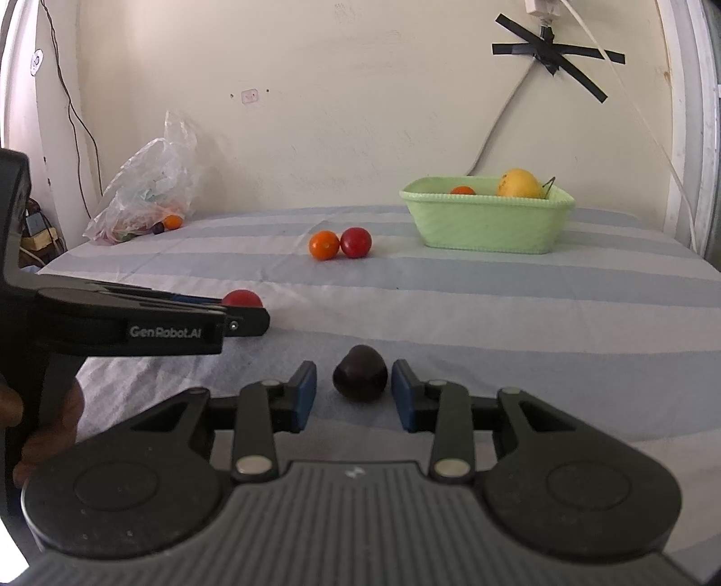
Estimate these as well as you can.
### When painting this scene from back to front, would the orange tomato at 323,245 be painted after the dark plum at 361,372?
A) no
B) yes
A) no

### To back away from the light green basket at 489,221, should the gripper move toward the right or left side of the image?
A) left
B) right
A) left

### In the camera image, which way should you not move to go from the yellow fruit at 518,183 toward the dark plum at 361,372, left or right?
A) right
B) left
A) right

### Is the light green basket at 489,221 closer to the left or right edge of the photo?
A) right
B) left
A) right

